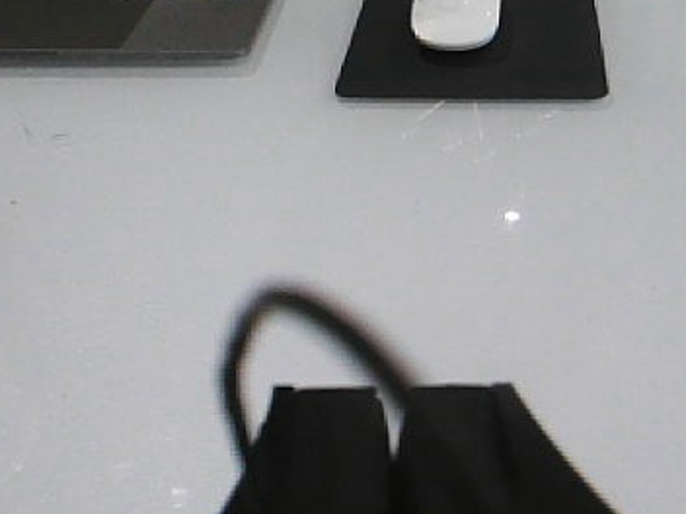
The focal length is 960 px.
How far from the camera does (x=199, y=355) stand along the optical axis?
0.409m

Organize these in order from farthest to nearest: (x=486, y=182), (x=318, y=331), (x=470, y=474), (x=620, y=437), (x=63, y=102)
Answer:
(x=63, y=102)
(x=486, y=182)
(x=318, y=331)
(x=620, y=437)
(x=470, y=474)

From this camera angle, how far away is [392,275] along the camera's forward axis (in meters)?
0.439

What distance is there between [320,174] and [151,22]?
8.83 inches

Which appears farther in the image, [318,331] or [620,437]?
[318,331]

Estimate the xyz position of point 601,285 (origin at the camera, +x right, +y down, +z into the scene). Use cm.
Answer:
(11.5, 1.2, 42.3)

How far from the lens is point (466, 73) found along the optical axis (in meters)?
0.587

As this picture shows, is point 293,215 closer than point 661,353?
No

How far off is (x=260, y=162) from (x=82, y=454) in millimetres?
205

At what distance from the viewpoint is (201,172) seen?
522mm

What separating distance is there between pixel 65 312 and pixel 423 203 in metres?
0.179

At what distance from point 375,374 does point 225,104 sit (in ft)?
0.825

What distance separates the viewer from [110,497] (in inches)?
13.93

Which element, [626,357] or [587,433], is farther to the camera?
[626,357]

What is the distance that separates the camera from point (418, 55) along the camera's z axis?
2.005 feet

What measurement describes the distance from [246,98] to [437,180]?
0.150 metres

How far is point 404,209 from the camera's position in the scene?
48.0cm

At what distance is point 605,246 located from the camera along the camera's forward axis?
17.54 inches

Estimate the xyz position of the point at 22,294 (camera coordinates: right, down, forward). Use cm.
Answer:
(-14.7, 1.7, 45.0)

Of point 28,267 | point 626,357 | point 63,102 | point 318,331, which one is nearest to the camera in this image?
point 626,357

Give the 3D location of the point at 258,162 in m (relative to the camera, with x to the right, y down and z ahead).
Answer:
(-0.046, -0.052, 0.525)

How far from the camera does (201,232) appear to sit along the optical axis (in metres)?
0.478

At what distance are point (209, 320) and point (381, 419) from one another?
12.68 inches
